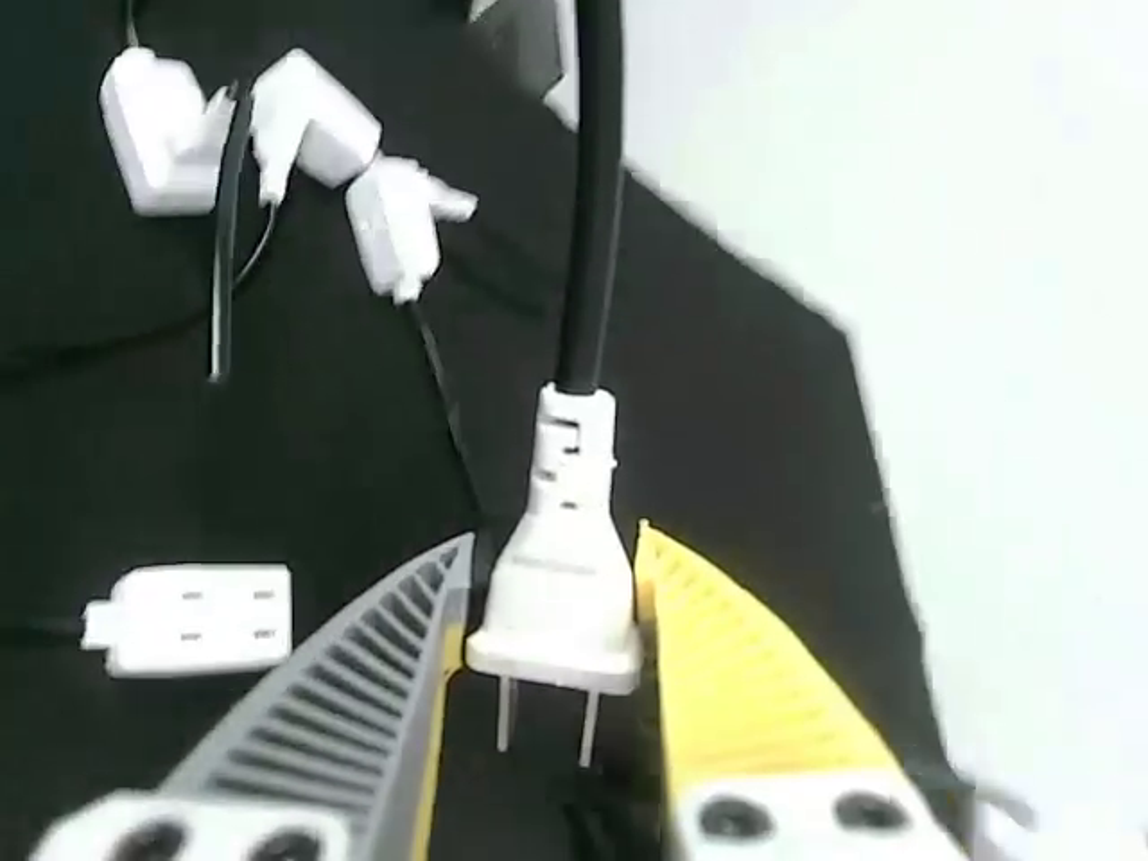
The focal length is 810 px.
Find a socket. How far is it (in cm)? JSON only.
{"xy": [191, 621], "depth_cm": 25.0}
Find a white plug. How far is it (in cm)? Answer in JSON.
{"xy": [553, 601], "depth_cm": 11.2}
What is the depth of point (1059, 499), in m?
0.682
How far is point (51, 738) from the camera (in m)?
0.224
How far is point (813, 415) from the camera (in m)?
0.662
